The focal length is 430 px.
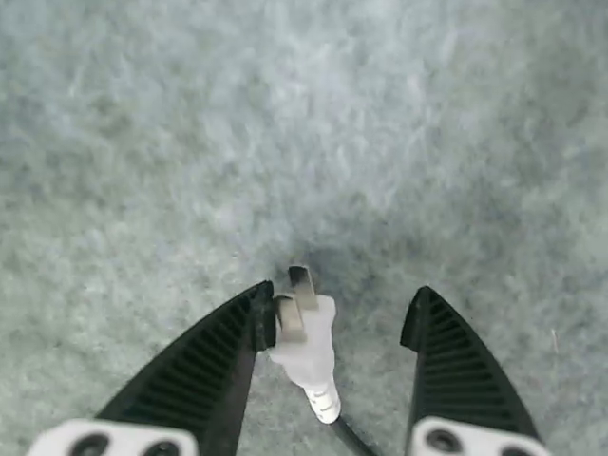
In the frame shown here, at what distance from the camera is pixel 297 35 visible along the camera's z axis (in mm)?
111

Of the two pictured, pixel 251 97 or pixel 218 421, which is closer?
pixel 218 421

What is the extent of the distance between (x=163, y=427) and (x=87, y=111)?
0.263 feet

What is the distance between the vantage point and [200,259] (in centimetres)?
12.7

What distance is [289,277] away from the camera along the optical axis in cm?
13.0

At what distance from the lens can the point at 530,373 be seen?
5.86 inches

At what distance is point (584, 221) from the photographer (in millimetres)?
134

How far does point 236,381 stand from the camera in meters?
0.098

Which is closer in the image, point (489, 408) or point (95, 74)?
point (489, 408)

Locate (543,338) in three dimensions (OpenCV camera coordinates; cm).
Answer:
(8.2, 3.9, 14.5)

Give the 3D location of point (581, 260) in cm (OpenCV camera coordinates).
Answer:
(9.0, 1.2, 13.8)

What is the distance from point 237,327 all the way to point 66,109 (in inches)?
2.81

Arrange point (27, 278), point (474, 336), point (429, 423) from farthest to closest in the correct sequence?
point (27, 278)
point (474, 336)
point (429, 423)

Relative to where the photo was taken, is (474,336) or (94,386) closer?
(474,336)

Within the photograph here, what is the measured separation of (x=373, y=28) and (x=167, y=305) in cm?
9.8

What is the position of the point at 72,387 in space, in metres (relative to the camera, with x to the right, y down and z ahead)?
(-0.072, 0.052, 0.136)

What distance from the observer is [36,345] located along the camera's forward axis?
13.1 centimetres

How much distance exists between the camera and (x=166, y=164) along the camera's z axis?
0.118 metres

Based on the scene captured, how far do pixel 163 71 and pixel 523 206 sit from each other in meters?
0.110

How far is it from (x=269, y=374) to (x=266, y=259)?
0.040m

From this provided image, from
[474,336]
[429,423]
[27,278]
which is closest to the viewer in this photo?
[429,423]

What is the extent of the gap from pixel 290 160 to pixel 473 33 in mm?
59

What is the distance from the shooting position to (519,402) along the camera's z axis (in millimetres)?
81
